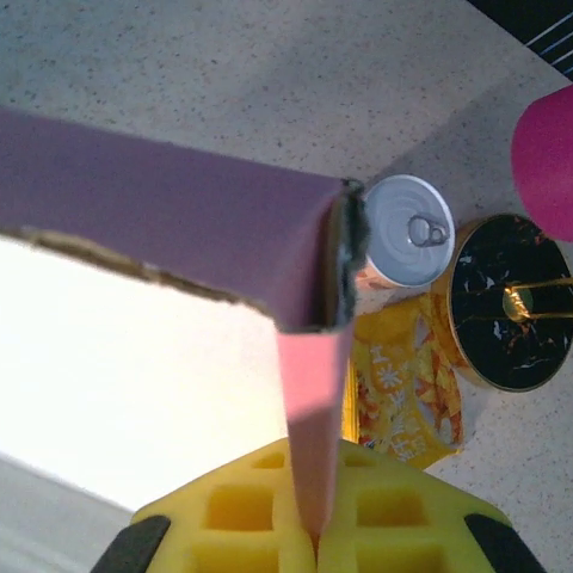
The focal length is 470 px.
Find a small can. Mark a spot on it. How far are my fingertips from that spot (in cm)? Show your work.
Where the fingertips would meet: at (315, 464), depth ≈ 9.3 cm
Small can: at (411, 247), depth ≈ 31.1 cm
Ahead = object depth - fingertip depth = 31.1 - 9.3 = 21.8 cm
Right of the fingertips ≈ 6.7 cm
Down from the fingertips ≈ -6.4 cm
Straight-line distance = √(ahead² + right² + down²) = √(21.8² + 6.7² + (-6.4)²) = 23.7 cm
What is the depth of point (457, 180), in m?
0.412
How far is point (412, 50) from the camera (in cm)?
40.1
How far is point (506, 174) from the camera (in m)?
0.437
